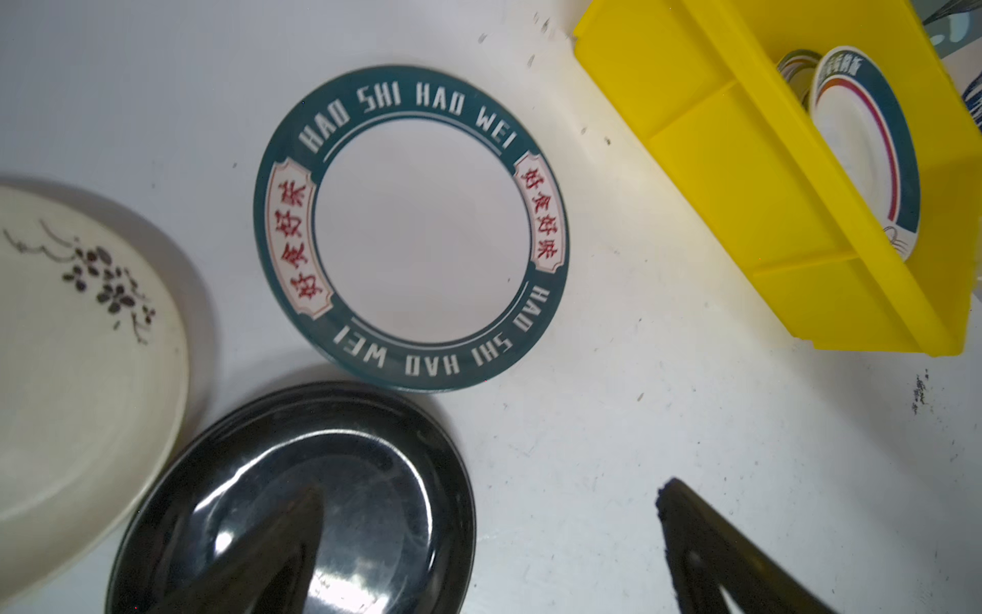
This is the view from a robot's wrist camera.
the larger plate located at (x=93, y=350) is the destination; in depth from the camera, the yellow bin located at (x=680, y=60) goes closer
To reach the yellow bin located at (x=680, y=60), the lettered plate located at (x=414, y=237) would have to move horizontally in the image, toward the right.
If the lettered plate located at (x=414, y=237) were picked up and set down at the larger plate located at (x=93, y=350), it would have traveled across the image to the left.
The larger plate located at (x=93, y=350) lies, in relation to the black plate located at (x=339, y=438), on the left side of it in the image.
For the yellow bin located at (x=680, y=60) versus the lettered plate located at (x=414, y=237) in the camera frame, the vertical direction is up.
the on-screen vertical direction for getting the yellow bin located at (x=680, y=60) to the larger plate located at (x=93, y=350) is down
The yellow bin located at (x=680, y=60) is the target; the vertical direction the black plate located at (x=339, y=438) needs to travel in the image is up.
